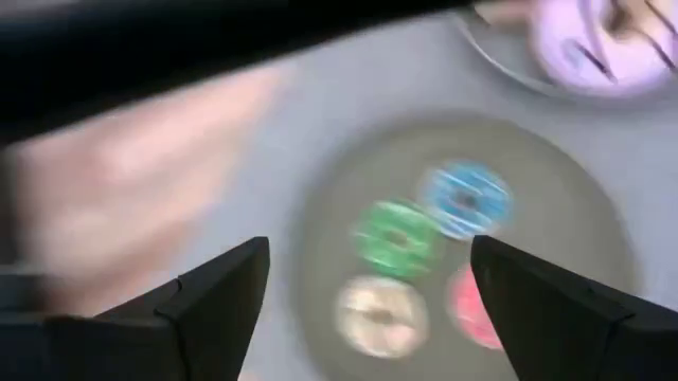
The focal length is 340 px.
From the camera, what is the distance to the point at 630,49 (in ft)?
0.60

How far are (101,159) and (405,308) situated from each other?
289 millimetres

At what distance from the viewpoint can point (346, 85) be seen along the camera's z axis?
0.846 feet

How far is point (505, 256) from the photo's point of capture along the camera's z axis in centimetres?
8.7

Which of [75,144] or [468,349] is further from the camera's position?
[75,144]

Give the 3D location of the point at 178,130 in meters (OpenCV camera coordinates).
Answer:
(-0.138, -0.053, 0.289)

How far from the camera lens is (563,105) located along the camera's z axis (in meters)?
0.22

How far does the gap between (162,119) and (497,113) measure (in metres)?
0.27

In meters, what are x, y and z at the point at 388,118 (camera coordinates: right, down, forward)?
(0.033, -0.054, 0.246)

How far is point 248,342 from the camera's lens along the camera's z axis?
9.0cm

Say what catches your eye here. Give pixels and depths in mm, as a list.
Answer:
- dark plate (573, 254): 201 mm

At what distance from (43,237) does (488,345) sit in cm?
37.4

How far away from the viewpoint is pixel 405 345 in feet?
0.69

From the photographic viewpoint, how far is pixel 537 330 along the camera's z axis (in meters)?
0.07

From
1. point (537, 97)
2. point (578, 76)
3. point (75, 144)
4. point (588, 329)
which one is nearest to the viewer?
point (588, 329)

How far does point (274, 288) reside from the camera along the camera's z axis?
0.24m

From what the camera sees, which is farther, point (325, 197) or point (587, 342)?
point (325, 197)

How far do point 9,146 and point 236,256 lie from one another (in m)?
0.39
